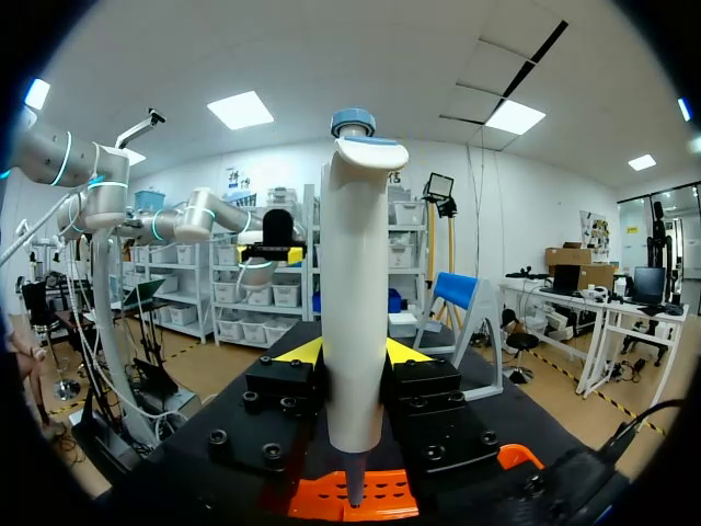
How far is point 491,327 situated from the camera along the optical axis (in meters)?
0.392

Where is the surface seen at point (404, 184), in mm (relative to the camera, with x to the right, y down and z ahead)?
(613, -894, 2733)

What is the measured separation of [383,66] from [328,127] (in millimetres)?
1219

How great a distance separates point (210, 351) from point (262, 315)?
78.8 cm

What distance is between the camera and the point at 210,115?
188.0cm

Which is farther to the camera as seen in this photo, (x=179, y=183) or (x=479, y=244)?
(x=179, y=183)

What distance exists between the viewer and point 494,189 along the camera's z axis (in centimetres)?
268.4

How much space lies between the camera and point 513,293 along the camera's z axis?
2.511 m

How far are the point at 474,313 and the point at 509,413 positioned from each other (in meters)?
0.230

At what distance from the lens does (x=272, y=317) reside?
98.91 inches

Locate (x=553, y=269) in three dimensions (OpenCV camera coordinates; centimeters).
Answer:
(289.7, 18.1, 244.6)

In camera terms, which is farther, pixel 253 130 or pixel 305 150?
pixel 305 150

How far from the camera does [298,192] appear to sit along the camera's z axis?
2788 millimetres

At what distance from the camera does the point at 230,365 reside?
1862 mm

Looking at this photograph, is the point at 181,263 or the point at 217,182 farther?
the point at 217,182

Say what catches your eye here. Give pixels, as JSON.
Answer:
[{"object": "white pipette", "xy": [356, 274]}]

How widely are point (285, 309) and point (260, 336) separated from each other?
1.423 feet

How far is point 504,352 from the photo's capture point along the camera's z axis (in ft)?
6.734
